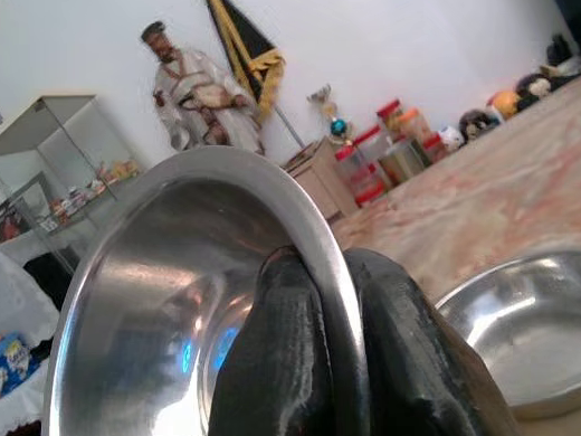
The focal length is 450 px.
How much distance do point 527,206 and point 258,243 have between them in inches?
23.27

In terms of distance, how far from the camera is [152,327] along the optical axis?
155mm

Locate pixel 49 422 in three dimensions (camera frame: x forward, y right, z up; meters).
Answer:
(0.138, -0.078, -0.066)

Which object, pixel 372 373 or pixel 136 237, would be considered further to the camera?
pixel 136 237

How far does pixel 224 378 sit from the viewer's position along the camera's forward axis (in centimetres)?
6.1

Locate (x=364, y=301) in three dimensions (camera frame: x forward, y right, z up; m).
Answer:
(0.072, 0.012, -0.014)

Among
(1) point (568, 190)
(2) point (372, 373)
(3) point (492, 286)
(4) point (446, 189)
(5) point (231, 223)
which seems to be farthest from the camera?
(4) point (446, 189)

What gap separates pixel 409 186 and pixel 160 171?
42.49 inches

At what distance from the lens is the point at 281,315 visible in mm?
65

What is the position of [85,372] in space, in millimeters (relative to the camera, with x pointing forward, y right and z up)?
(147, -70, -53)

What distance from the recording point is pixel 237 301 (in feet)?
0.498

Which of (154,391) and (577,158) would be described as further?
(577,158)

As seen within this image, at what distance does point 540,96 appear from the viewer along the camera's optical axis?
4.039ft

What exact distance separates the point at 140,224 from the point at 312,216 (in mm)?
75

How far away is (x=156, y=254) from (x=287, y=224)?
7.6 centimetres

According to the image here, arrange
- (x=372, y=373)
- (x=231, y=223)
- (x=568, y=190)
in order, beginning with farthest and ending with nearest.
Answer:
(x=568, y=190) → (x=231, y=223) → (x=372, y=373)

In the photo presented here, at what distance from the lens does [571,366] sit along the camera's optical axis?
0.308 m

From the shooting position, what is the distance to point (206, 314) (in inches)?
6.12

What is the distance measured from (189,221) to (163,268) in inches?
0.94

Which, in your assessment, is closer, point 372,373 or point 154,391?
point 372,373

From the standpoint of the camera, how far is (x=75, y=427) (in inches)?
5.53

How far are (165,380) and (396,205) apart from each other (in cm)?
95.0

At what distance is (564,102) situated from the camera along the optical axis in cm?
98.3
